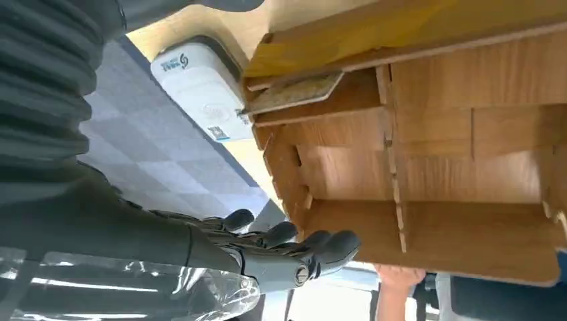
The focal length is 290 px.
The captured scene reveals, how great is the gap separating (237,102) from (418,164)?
0.179 metres

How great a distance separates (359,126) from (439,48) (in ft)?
0.267

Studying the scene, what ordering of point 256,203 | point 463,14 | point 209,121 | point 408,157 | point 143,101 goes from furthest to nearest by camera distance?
point 256,203 > point 143,101 > point 209,121 > point 408,157 > point 463,14

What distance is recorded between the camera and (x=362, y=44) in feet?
0.597

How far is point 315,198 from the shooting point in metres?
0.308

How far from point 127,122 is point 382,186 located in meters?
2.081

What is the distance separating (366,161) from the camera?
0.843ft

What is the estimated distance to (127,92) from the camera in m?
1.686

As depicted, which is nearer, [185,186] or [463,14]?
[463,14]

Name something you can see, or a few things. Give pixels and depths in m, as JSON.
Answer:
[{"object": "card", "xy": [295, 92], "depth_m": 0.169}]

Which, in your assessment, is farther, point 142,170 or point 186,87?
point 142,170

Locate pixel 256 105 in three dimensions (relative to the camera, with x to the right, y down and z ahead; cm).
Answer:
(-1.6, -3.3, 16.9)

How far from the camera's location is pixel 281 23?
243mm

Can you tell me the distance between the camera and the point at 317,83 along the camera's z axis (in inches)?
6.77

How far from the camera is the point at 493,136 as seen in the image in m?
0.193

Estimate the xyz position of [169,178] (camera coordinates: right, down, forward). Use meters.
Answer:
(-1.015, 0.137, 2.552)

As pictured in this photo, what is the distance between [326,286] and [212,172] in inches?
88.33

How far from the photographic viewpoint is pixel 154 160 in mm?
2329
